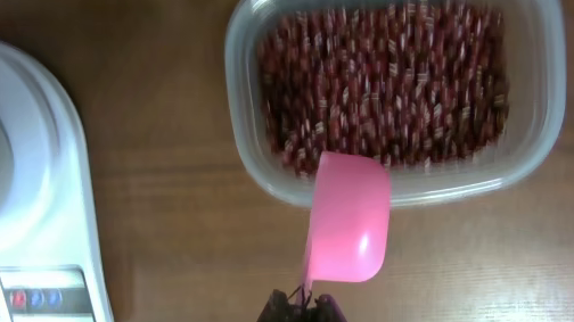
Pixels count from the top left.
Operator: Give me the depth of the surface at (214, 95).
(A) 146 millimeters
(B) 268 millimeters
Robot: (B)
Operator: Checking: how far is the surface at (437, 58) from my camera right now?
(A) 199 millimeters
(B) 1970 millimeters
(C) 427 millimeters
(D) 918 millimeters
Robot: (A)
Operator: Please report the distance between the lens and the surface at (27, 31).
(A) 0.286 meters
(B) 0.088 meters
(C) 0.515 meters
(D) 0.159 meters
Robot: (A)
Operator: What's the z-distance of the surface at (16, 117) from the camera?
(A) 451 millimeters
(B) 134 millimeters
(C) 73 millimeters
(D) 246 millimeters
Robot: (D)
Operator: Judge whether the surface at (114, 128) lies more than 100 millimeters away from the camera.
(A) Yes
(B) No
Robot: (A)
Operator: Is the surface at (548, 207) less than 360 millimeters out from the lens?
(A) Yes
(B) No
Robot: (A)
